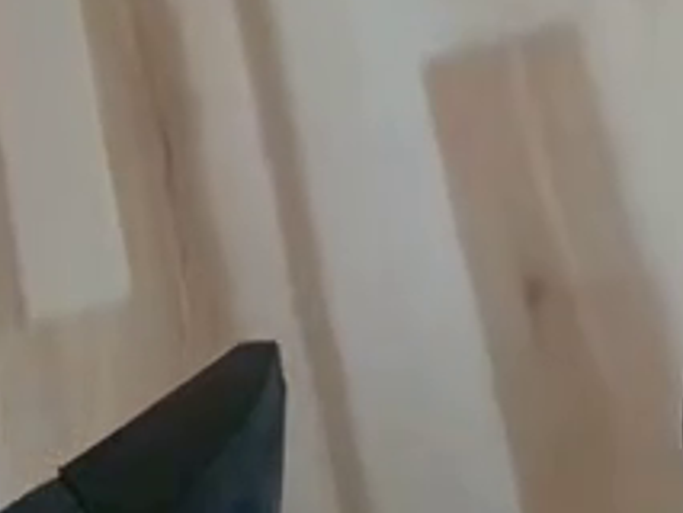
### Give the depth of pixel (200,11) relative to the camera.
approximately 26.7 centimetres

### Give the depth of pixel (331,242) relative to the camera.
approximately 25.2 centimetres

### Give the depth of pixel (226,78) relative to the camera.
approximately 26.4 centimetres

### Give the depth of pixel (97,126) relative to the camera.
approximately 27.6 centimetres

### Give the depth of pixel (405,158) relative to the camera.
approximately 24.7 centimetres

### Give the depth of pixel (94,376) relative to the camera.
approximately 27.5 centimetres

